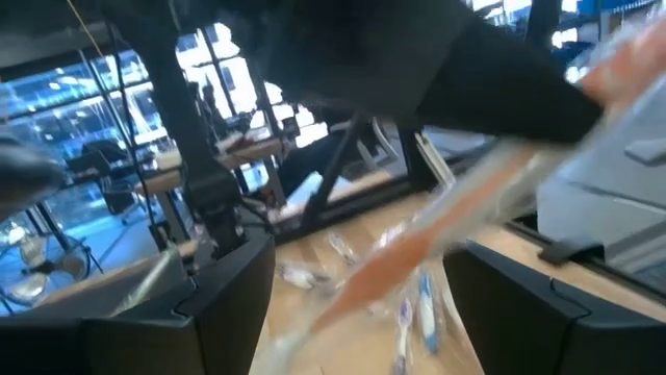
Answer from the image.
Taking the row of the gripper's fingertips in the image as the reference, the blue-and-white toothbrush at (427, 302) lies below it.
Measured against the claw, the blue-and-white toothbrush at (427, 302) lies right.
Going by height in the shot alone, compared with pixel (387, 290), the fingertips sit higher.
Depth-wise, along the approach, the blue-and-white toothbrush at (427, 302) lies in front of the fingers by 0.185 m.
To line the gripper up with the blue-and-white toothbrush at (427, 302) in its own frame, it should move 0.082 m to the right and 0.167 m down.
